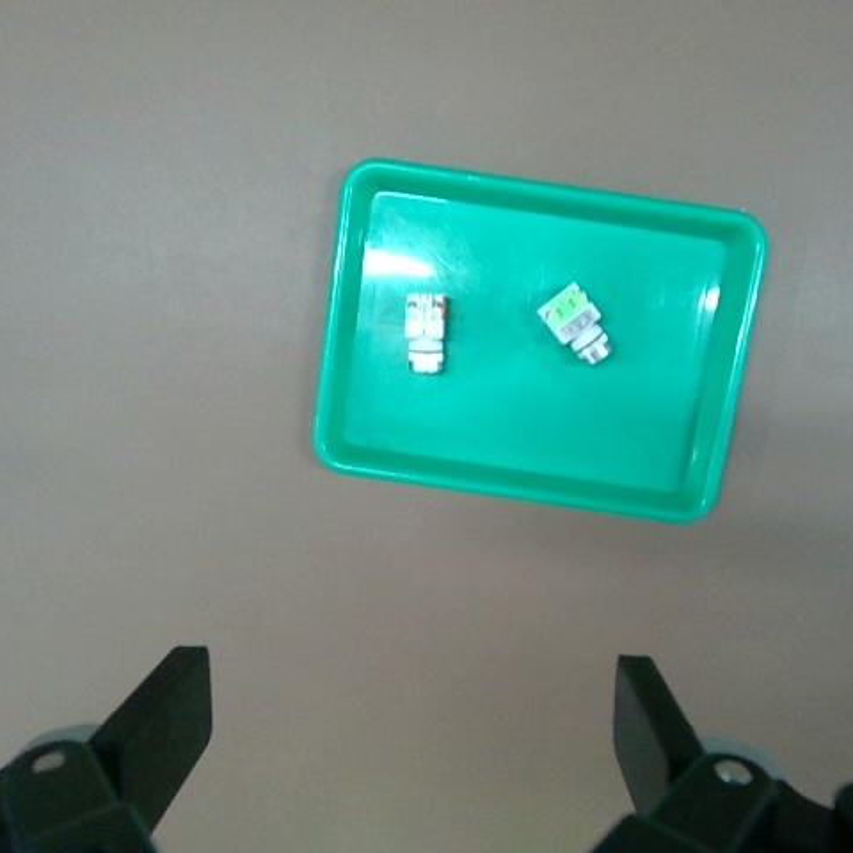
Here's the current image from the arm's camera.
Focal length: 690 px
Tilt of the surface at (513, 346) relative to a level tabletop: 0°
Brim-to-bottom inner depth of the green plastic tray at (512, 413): 0.02 m
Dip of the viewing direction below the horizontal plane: 81°
